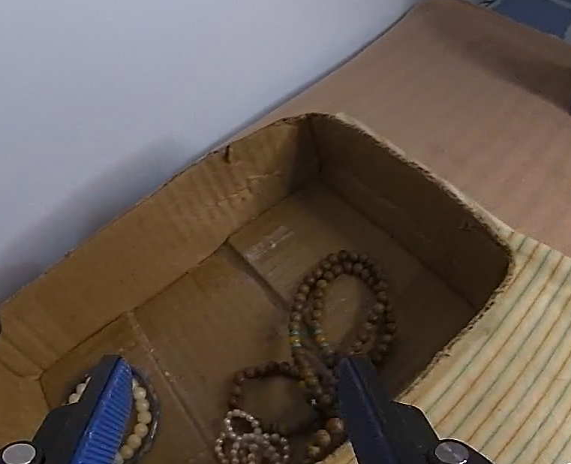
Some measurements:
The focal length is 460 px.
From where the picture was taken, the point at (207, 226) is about 11.5 inches away.
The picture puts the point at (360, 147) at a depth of 10.4 inches.
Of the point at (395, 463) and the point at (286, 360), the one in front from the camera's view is the point at (395, 463).
